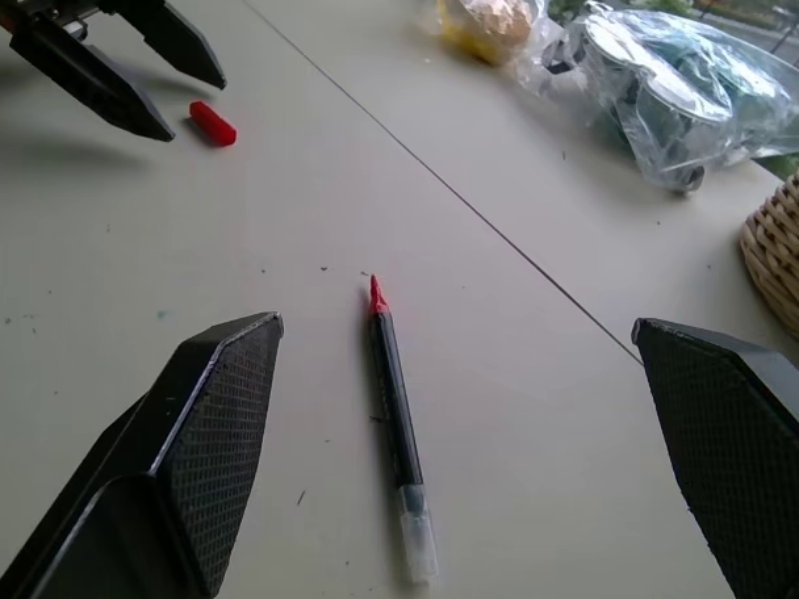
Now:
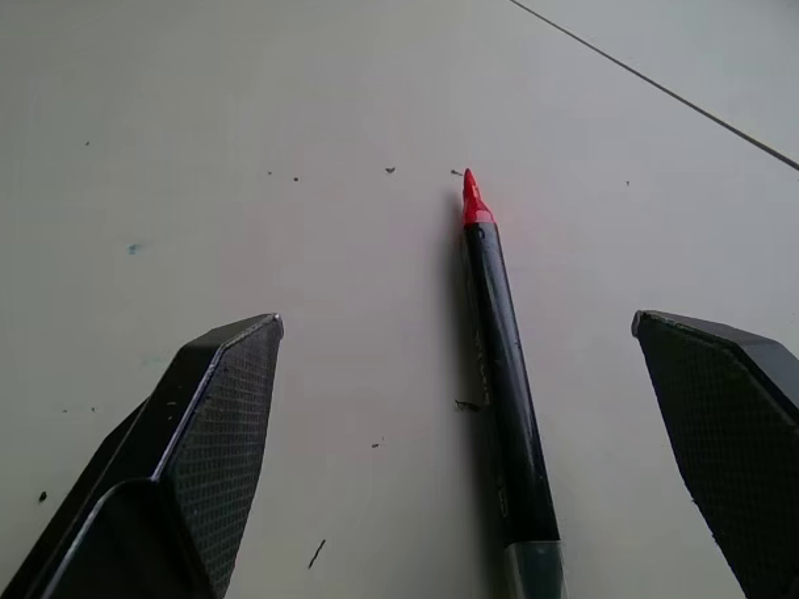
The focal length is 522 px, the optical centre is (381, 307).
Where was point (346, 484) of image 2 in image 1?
[311, 476]
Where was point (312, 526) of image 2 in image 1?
[295, 498]
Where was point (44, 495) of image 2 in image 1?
hidden
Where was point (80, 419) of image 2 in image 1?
hidden
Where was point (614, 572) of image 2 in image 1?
[448, 514]
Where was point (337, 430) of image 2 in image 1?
[303, 446]
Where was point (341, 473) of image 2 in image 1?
[308, 470]
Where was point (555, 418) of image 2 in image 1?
[420, 438]
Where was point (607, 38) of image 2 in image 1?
[456, 181]
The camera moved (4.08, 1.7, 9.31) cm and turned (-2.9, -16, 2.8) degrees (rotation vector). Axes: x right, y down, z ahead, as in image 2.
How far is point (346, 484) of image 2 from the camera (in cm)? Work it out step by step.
Same point in image 1: (311, 476)
Lens distortion: small
With the camera's turn undone = (311, 476) rotated by (2.9, 16, -2.8) degrees = (465, 447)
Disparity in x = 465 - 346 = 119 px
Pixels from centre = 465 - 381 = 84 px
Depth = (focal length · move right - pixels from centre · move ahead) / disparity = (522 · 4.08 - 84 · 9.31) / 119 = (2129.76 - 782.04) / 119 = 1347.72 / 119 = 11.3 cm
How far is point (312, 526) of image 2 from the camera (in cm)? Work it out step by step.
Same point in image 1: (295, 498)
Lens distortion: small
With the camera's turn undone = (295, 498) rotated by (2.9, 16, -2.8) degrees = (451, 468)
Disparity in x = 451 - 312 = 139 px
Pixels from centre = 451 - 381 = 70 px
Depth = (focal length · move right - pixels from centre · move ahead) / disparity = (522 · 4.08 - 70 · 9.31) / 139 = (2129.76 - 651.7) / 139 = 1478.06 / 139 = 10.6 cm
